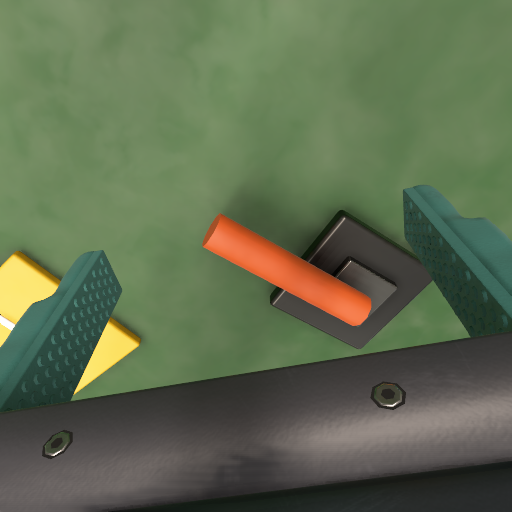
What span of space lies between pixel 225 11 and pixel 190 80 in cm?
4.5

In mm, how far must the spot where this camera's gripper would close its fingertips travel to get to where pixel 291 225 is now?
169

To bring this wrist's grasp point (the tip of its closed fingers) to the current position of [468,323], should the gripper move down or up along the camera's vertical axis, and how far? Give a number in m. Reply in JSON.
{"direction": "down", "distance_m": 0.022}

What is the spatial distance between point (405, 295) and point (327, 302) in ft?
0.28

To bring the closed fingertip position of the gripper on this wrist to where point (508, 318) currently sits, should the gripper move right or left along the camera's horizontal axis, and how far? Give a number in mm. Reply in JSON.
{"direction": "right", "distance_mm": 53}

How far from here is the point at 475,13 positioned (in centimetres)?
24.4

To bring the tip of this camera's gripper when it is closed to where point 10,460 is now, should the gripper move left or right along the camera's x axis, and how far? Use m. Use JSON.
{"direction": "left", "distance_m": 0.036}

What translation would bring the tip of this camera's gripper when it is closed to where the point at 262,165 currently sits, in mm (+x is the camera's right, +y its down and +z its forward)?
(6, -60, 140)

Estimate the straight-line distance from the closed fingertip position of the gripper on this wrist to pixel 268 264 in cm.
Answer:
12.2

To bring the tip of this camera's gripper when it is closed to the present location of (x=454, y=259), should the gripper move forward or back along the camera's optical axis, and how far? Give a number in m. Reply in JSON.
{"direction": "back", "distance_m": 0.048}

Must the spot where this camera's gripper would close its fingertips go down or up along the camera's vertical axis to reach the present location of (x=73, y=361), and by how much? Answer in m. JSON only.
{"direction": "down", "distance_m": 0.037}

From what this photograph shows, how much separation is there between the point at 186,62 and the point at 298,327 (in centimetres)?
23.6

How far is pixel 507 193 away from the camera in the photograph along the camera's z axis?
1.000ft

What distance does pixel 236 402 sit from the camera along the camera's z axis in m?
0.06

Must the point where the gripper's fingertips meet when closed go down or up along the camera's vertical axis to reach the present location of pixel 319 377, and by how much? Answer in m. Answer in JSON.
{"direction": "down", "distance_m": 0.024}

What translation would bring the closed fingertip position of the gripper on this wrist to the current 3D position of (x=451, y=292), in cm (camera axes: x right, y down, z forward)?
(5.5, 1.5, -4.1)

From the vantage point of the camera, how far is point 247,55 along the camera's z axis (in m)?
0.26

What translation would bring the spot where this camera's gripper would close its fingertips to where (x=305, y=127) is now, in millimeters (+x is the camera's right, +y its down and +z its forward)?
(35, -83, 126)

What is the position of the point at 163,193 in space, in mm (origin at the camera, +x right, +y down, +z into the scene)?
(-69, -47, 303)

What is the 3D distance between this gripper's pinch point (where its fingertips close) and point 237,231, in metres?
0.12
